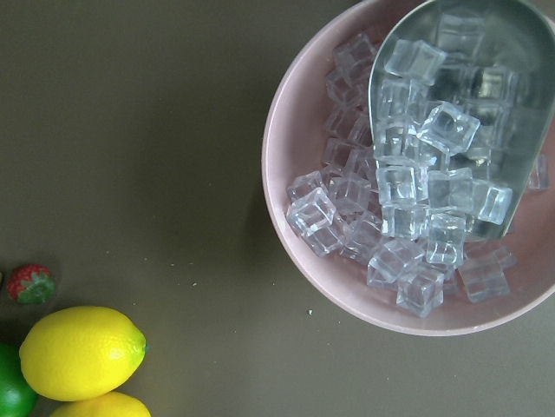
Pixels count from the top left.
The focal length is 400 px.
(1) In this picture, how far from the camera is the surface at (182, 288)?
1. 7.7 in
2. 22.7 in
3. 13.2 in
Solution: 3. 13.2 in
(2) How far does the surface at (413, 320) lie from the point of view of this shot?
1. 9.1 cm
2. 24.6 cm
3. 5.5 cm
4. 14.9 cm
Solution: 2. 24.6 cm
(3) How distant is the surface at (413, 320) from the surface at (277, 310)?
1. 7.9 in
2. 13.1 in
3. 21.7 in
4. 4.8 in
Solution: 4. 4.8 in
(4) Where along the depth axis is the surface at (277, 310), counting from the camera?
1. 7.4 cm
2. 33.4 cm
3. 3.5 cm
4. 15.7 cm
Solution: 2. 33.4 cm
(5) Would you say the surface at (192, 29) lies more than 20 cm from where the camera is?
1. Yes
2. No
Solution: 1. Yes
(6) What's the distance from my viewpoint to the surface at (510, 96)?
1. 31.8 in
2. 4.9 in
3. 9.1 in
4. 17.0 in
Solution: 3. 9.1 in
